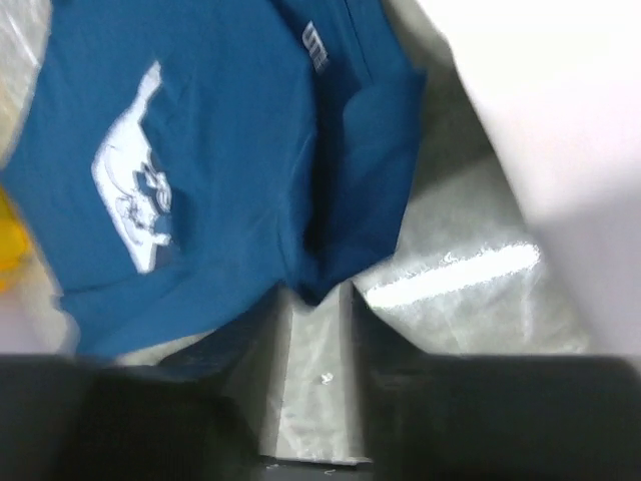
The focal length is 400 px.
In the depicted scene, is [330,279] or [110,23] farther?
[110,23]

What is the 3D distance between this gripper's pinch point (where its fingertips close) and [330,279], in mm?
23

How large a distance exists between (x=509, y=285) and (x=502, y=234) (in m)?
0.026

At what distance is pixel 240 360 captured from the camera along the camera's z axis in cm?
7.5

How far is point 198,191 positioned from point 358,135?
172 millimetres

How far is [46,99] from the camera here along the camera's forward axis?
42.8 cm

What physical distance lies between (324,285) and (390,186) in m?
0.054

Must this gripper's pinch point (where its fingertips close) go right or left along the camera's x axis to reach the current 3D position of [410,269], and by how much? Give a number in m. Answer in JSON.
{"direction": "right", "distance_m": 0.051}

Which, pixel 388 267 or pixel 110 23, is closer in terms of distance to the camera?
pixel 388 267

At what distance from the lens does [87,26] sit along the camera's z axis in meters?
0.339

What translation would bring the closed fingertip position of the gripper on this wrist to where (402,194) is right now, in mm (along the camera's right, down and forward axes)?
(40, -39, 35)

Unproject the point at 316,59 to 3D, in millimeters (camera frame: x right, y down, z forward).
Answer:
(-6, -98, 215)

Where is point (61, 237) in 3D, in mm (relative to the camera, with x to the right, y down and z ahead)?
(-360, -1, 526)

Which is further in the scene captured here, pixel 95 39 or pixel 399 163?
pixel 95 39

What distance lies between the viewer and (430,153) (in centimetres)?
19.6

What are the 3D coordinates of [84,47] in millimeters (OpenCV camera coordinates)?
(-221, -173, 352)

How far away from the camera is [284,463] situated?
36.4 cm

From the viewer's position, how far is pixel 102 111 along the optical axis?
1.200 ft

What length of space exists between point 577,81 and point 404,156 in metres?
0.072

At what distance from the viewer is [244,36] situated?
0.783 ft

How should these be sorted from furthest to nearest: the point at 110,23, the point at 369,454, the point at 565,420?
the point at 110,23 → the point at 369,454 → the point at 565,420

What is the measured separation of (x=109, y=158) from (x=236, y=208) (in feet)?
0.605

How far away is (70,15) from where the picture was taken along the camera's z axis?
350 mm

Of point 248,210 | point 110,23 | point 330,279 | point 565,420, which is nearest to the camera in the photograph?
point 565,420

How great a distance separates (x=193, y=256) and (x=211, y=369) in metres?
0.294

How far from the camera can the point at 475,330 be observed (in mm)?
210

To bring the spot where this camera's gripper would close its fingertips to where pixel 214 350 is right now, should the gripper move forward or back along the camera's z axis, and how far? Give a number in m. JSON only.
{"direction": "back", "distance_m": 0.068}
